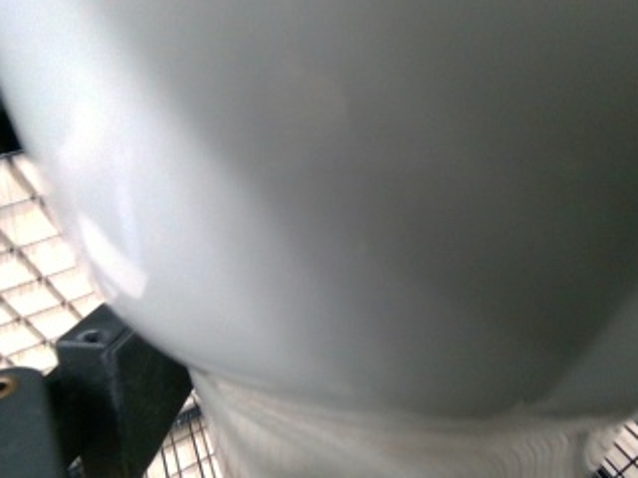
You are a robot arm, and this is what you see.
Which is the more distant of the spot at pixel x=82, y=291 and the spot at pixel x=98, y=379?
[1] the spot at pixel x=82, y=291 [2] the spot at pixel x=98, y=379
1
Need depth of the spot at pixel x=50, y=333 from the camera.
[1] 181 mm [2] 254 mm
2
distance from camera to the spot at pixel x=56, y=301?
[1] 488 mm [2] 878 mm [3] 271 mm
3
distance camera the spot at pixel x=46, y=331
[1] 2019 mm [2] 509 mm [3] 256 mm [4] 1014 mm
3
